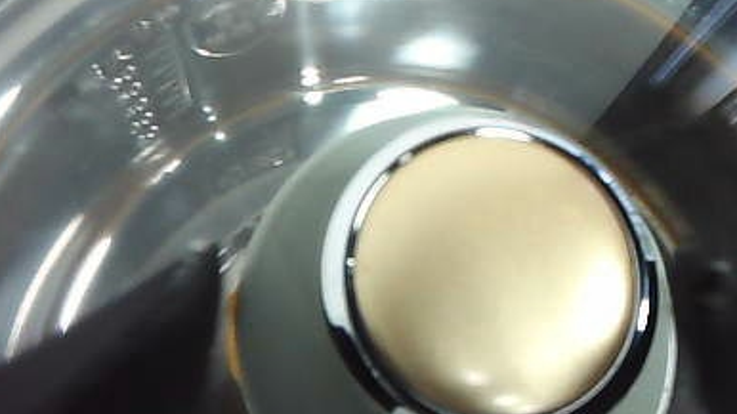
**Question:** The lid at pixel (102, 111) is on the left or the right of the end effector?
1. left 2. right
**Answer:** 1.

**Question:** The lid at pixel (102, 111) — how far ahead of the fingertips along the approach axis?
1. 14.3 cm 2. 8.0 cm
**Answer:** 2.

